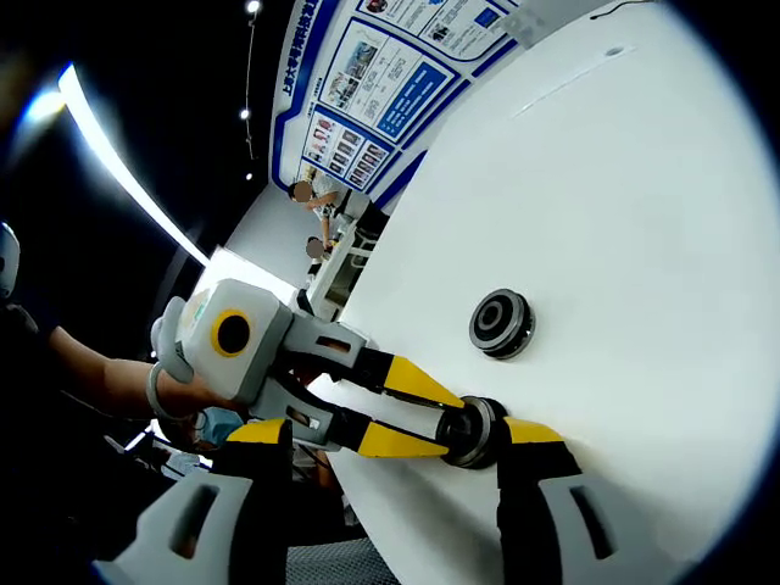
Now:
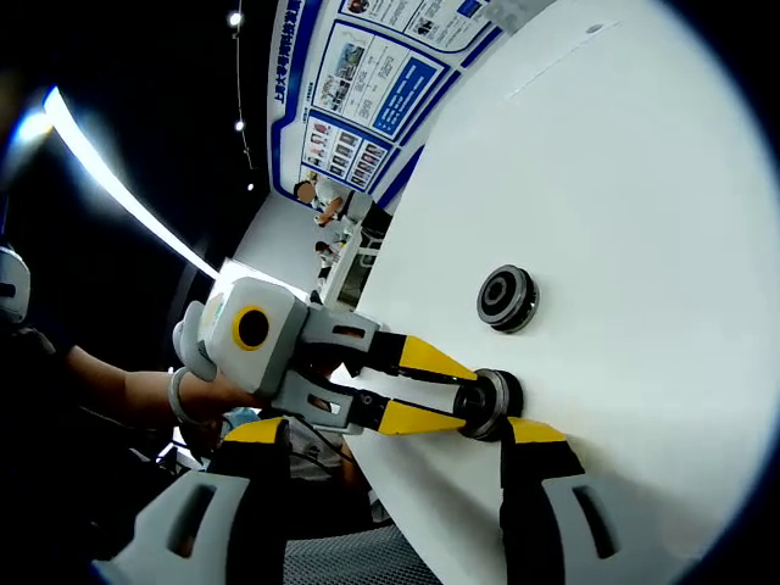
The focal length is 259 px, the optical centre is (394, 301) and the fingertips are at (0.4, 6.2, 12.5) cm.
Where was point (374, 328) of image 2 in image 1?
[360, 343]
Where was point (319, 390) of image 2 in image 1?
[299, 403]
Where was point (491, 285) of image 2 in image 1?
[486, 309]
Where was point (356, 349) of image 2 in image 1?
[340, 363]
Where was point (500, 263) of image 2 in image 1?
[496, 287]
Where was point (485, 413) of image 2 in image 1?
[470, 441]
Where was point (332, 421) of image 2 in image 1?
[310, 435]
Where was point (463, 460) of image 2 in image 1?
[445, 482]
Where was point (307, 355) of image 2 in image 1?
[289, 363]
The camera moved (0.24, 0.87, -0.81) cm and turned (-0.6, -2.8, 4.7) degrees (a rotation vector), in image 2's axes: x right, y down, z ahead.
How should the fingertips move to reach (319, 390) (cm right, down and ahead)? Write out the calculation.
Match in image 1: (299, 403)
Lens distortion: too large to triangulate
Depth by eye ≈ 15.4 cm
Right of the camera ≈ -4.8 cm
Down from the camera ≈ 5.7 cm
From the fingertips = (right, down, depth) - fingertips = (-4.8, 5.7, 15.4) - (0.4, 6.2, 12.5) = (-5.2, -0.5, 2.9) cm
Would closing now pinch that exact spot? no
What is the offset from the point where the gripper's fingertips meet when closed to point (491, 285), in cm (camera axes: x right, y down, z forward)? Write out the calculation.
Match in image 1: (486, 309)
Lens distortion: small
With the camera's turn undone = (486, 309) rotated by (0.6, 2.8, -4.7) degrees = (501, 298)
Shift in y = 298 - 285 = 13 px
Pixels from centre = 298 - 301 = -3 px
Depth = (focal length · move down - pixels from centre · move ahead) / shift = (259 · 0.87 - (-3) · (-0.81)) / 13 = (225.33 - 2.43) / 13 = 222.9 / 13 = 17.1 cm
Right of the camera ≈ 6.8 cm
Down from the camera ≈ -1.1 cm
From the fingertips = (right, down, depth) - fingertips = (6.8, -1.1, 17.1) - (0.4, 6.2, 12.5) = (6.4, -7.3, 4.6) cm
Would closing now pinch that exact spot? no
